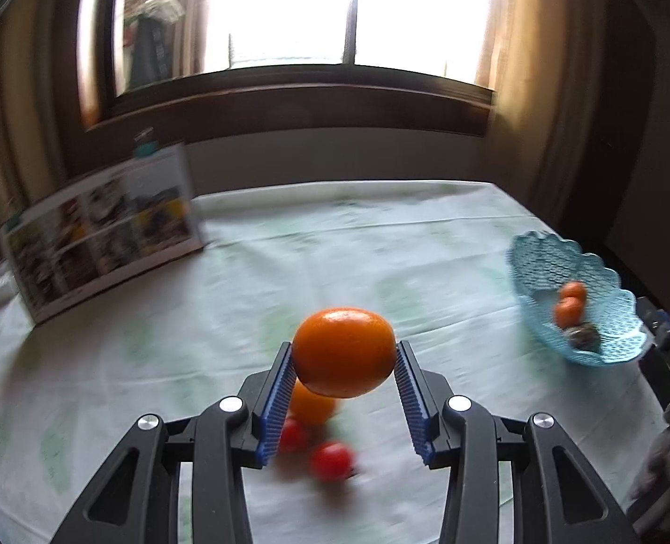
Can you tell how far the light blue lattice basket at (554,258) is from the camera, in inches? 12.4 inches
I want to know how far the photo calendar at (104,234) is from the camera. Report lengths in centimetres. 26.8 centimetres
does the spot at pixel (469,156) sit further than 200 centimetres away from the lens nope
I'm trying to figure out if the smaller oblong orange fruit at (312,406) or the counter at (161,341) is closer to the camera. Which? the smaller oblong orange fruit
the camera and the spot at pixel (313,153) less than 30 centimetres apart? nope
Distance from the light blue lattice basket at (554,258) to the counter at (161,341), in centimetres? 48.6 centimetres
